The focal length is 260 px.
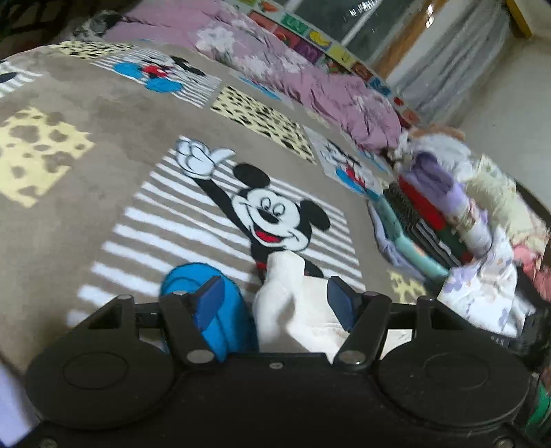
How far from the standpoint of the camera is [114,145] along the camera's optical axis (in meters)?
0.239

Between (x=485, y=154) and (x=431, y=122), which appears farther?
(x=431, y=122)

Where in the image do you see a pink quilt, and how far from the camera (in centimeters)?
(310, 79), 112.8 centimeters

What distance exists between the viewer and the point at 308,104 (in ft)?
3.670

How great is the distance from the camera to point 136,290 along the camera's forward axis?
0.504ft

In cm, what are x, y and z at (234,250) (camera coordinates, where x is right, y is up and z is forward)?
(-4.0, -2.7, 24.0)

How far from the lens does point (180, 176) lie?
0.274 metres

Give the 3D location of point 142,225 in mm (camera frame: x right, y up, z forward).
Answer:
(-113, -4, 195)

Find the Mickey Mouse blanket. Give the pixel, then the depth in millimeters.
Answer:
(103,193), 190 millimeters

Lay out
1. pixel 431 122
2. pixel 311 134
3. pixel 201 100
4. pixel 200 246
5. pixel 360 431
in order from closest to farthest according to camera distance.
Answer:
pixel 360 431 < pixel 200 246 < pixel 201 100 < pixel 311 134 < pixel 431 122

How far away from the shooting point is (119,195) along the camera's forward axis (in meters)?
0.200

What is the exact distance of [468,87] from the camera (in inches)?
50.91

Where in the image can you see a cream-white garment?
[293, 303]

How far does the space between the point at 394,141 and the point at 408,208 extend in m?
1.021

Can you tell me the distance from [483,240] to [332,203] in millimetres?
316

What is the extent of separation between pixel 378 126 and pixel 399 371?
4.607 feet

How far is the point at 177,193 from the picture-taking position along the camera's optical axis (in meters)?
0.250

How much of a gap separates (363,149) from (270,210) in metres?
1.002

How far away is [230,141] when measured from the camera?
1.348 feet

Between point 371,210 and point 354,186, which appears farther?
point 354,186
